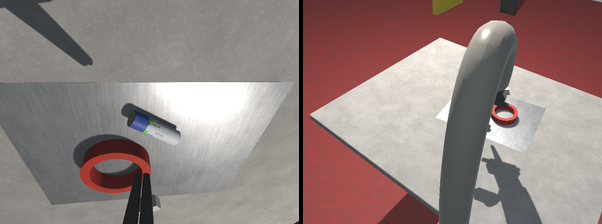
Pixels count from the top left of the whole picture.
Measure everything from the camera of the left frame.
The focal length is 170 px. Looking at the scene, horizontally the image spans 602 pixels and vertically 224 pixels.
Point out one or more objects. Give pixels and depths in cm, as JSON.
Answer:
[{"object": "battery", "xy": [153, 128], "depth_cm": 20.3}]

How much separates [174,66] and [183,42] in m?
0.025

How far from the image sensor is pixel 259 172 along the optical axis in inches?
13.09

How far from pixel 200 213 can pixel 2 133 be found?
0.442 meters

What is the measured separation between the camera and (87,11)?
0.140 meters

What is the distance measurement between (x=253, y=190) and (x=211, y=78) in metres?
0.324

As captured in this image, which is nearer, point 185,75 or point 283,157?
point 185,75

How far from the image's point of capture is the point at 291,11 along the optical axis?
0.513 feet

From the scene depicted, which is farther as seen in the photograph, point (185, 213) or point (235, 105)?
point (185, 213)

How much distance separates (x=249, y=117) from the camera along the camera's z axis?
236 mm

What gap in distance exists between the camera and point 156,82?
0.188 meters

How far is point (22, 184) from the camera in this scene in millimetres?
278

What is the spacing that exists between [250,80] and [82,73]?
7.42 inches

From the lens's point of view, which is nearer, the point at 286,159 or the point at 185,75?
the point at 185,75

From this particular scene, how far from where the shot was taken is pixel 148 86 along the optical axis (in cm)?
18.9

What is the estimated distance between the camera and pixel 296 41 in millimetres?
175

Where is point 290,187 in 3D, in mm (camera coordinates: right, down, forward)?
(322, 173, 390)

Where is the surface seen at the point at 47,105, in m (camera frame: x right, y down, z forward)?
(-0.115, -0.008, 0.191)
